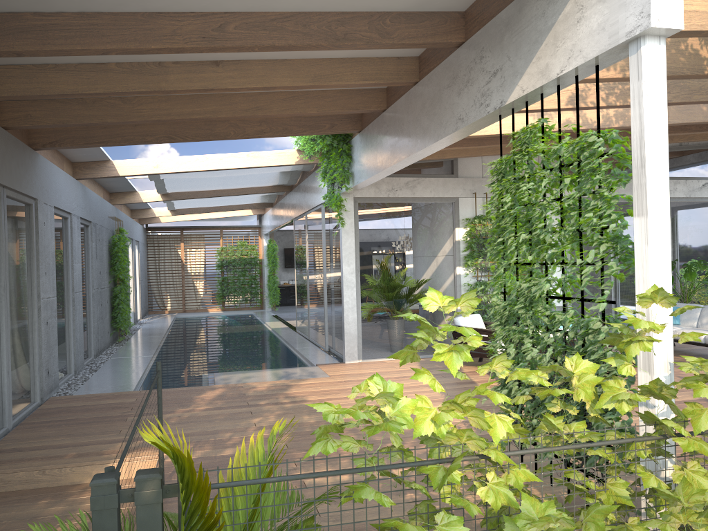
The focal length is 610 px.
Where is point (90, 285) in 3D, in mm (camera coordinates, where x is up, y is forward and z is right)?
(-355, 11038, -4736)

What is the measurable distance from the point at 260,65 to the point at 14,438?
168 inches

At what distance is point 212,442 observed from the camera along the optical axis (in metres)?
5.56

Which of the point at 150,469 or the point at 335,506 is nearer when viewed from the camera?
the point at 150,469

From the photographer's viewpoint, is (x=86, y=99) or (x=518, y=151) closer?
(x=518, y=151)

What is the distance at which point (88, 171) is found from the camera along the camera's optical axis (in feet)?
33.0

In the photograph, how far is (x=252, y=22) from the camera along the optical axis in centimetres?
472

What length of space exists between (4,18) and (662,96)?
429 centimetres

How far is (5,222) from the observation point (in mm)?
6270

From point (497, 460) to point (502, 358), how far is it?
42 centimetres

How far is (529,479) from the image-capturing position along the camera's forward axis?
7.63 ft

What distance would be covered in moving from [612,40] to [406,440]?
3623 mm

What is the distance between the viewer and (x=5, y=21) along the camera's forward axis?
4.30 metres

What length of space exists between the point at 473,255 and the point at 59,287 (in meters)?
6.33

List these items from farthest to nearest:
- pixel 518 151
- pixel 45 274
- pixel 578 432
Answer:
pixel 45 274, pixel 518 151, pixel 578 432

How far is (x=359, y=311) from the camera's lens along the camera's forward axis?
9847 mm

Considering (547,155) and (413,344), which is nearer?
(413,344)

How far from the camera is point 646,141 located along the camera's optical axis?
313 centimetres

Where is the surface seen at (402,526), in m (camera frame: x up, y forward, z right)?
(-0.85, 2.00, 0.16)

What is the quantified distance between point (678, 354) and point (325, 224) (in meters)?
6.34

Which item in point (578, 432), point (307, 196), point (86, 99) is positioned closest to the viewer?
point (578, 432)

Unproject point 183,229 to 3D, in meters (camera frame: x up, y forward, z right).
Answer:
(1.29, 22.25, -6.18)

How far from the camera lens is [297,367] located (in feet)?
31.3
